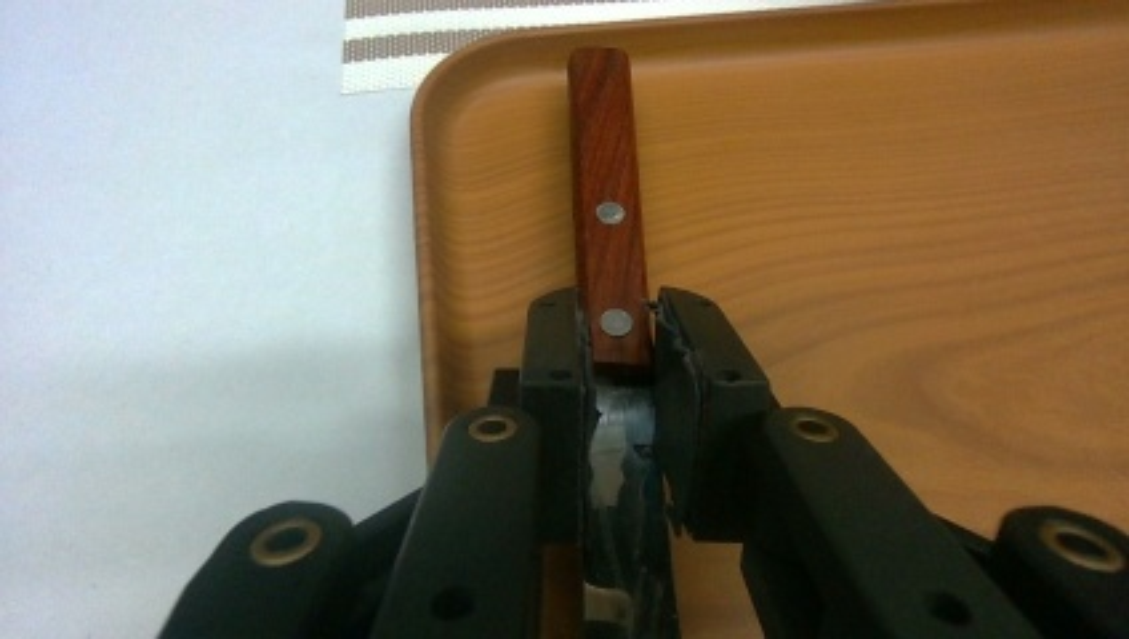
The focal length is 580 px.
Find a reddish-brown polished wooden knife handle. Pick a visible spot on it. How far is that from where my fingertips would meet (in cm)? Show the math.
Where the fingertips would meet: pixel (613, 358), depth ≈ 11.4 cm
Reddish-brown polished wooden knife handle: pixel (605, 166), depth ≈ 11.9 cm
Forward = object depth - fingertip depth = 11.9 - 11.4 = 0.5 cm
Right of the fingertips ≈ -0.1 cm
Down from the fingertips ≈ -3.9 cm
Straight-line distance = √(forward² + right² + down²) = √(0.5² + (-0.1)² + (-3.9)²) = 3.9 cm
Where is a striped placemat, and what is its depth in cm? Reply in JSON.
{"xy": [400, 33], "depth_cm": 18.6}
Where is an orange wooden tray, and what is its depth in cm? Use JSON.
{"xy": [882, 145], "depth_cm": 16.0}
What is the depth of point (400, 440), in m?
0.118
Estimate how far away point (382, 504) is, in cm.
10.8
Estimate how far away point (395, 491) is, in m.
0.111
